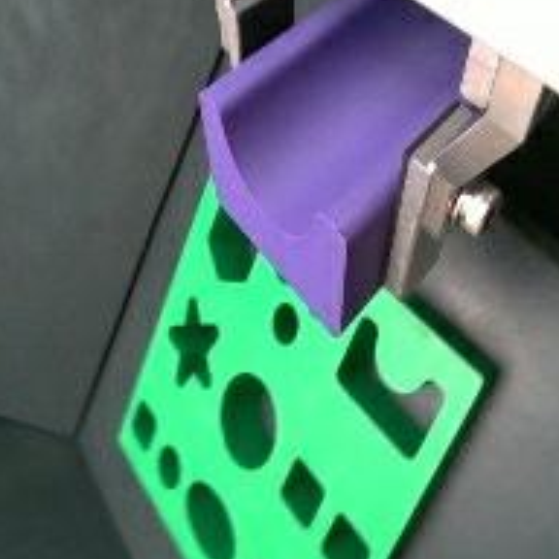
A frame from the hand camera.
1. the surface at (205, 13) or the surface at (461, 50) nearer to camera
the surface at (461, 50)
2. I'd like the distance from the camera to the surface at (417, 461). Use millimeters.
261 mm
3. In terms of depth, which comes first from the camera: the surface at (248, 438) or the surface at (36, 272)?
the surface at (248, 438)
4. Estimate the distance between the camera and the surface at (455, 289). Use millimeters.
299 mm
